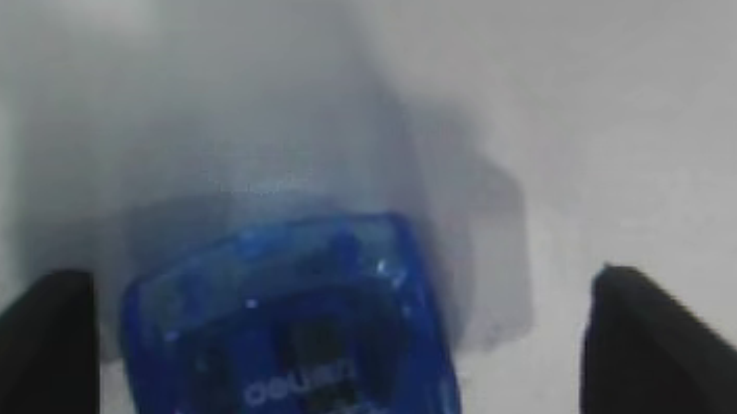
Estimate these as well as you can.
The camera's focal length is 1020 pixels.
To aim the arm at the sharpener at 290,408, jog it 0.2 inches to the left and 0.1 inches down.
